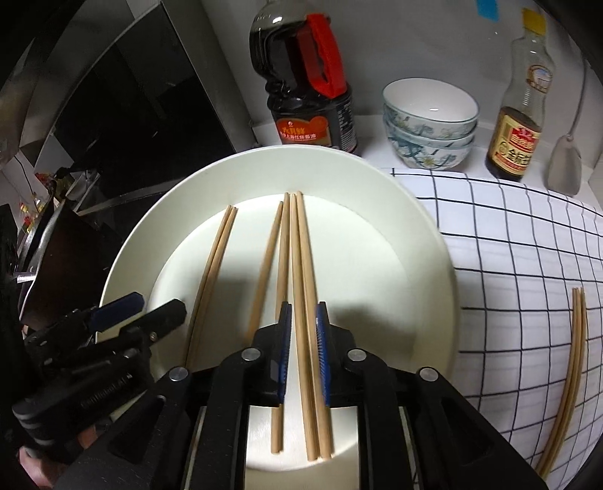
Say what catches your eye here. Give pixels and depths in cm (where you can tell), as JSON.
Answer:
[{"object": "checked cloth", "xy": [508, 263]}, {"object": "vinegar bottle", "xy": [521, 106]}, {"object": "dark soy sauce bottle", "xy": [309, 87], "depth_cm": 19.6}, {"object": "grey spatula", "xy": [565, 166]}, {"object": "plate", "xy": [425, 244], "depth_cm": 13.3}]

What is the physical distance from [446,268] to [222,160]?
21.7cm

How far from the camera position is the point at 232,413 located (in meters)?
0.050

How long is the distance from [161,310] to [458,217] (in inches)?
10.87

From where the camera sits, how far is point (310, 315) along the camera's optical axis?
168 millimetres

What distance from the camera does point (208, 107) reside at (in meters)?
0.236

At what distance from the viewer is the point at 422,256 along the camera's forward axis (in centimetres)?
13.9

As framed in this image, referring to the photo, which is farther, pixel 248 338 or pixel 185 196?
pixel 185 196

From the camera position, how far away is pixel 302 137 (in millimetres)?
232

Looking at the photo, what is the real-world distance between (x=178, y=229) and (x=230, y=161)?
0.097m

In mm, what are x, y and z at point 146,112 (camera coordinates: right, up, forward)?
(-232, 215, 235)

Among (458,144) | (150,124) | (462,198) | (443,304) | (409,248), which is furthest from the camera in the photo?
(150,124)

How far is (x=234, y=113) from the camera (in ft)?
0.931

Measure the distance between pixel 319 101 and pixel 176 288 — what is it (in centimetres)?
24.5

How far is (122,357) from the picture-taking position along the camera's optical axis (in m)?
0.072

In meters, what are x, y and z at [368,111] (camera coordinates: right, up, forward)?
(0.097, 0.215, 0.285)

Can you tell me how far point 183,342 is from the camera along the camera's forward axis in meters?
0.184

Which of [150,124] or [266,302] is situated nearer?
[266,302]
